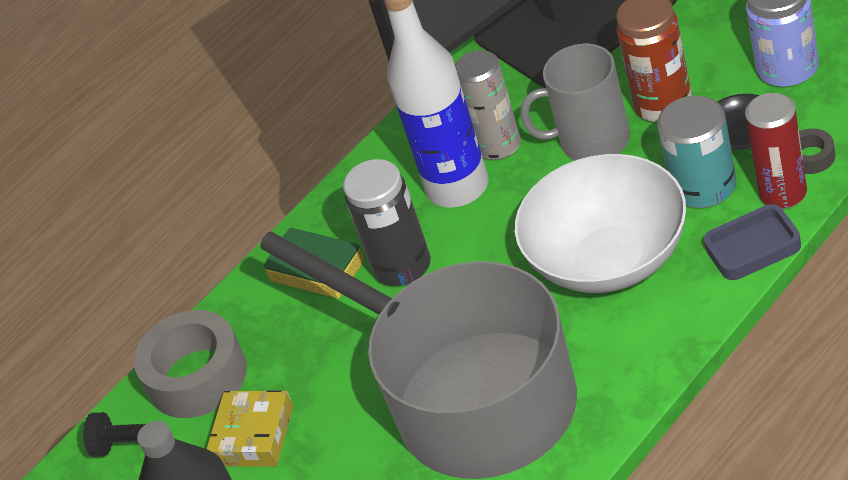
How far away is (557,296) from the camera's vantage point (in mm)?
2269

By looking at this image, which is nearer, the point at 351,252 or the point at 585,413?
the point at 585,413

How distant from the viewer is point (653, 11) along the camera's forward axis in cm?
232.5

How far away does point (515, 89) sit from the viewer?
8.240 ft

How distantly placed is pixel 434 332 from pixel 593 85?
0.38 metres

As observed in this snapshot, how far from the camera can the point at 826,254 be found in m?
3.38

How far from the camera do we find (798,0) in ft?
7.62

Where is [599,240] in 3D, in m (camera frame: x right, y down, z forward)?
(0.196, 0.001, 2.305)

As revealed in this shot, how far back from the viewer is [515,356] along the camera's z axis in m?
2.22

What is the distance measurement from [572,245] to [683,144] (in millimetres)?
175

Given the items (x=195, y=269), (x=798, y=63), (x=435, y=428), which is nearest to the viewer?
(x=435, y=428)

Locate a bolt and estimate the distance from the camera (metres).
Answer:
[106,434], 2.244 metres

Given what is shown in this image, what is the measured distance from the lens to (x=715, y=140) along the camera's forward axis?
2.24 m

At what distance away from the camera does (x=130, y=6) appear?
4.27 meters

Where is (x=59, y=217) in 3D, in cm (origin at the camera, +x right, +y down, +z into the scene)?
(-68.4, -4.2, 388.1)

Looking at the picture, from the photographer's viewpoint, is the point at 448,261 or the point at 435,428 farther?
the point at 448,261

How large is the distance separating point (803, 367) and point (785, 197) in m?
1.03

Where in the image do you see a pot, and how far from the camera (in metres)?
(463, 361), 2.232 metres

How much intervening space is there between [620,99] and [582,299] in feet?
0.83
